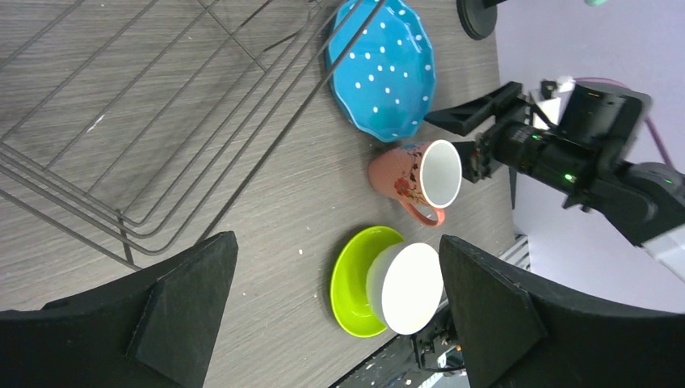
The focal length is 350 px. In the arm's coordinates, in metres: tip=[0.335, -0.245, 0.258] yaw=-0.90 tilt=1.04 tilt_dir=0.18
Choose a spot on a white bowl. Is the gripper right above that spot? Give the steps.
White bowl: pixel (403, 276)
Spot straight below the gripper: (195, 215)
Error right in the picture: about 0.243 m
Error up in the picture: about -0.085 m
Picture right, in the arm's axes = (cos(yaw), sin(yaw)) = (cos(-0.90), sin(-0.90)) = (0.622, -0.783)
Picture up, in the arm's axes = (-sin(yaw), cos(yaw)) = (0.783, 0.622)
Move = error right * picture right + error up * picture up = 0.243 * (0.622, -0.783) + (-0.085) * (0.783, 0.622) = (0.085, -0.243) m
Goal = tip + move = (0.335, -0.245) + (0.085, -0.243) = (0.420, -0.488) m
Length of the move = sqrt(0.085^2 + (-0.243)^2) = 0.257 m
Lined up (within 0.02 m)? 0.257 >= 0.02, so no
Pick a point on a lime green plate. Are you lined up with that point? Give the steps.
Lime green plate: pixel (353, 313)
Spot straight below the gripper: (195, 215)
Error right in the picture: about 0.214 m
Error up in the picture: about -0.142 m
Picture right, in the arm's axes = (cos(yaw), sin(yaw)) = (cos(-0.90), sin(-0.90)) = (0.622, -0.783)
Picture up, in the arm's axes = (-sin(yaw), cos(yaw)) = (0.783, 0.622)
Move = error right * picture right + error up * picture up = 0.214 * (0.622, -0.783) + (-0.142) * (0.783, 0.622) = (0.022, -0.256) m
Goal = tip + move = (0.335, -0.245) + (0.022, -0.256) = (0.357, -0.501) m
Length of the move = sqrt(0.022^2 + (-0.256)^2) = 0.257 m
Lined up (within 0.02 m)? 0.257 >= 0.02, so no
